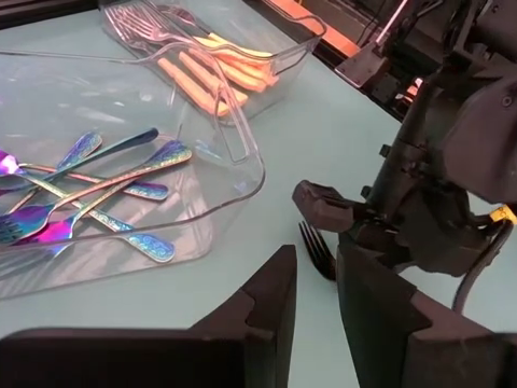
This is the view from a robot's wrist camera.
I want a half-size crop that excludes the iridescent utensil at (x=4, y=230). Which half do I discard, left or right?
left
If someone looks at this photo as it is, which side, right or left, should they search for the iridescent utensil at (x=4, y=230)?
left
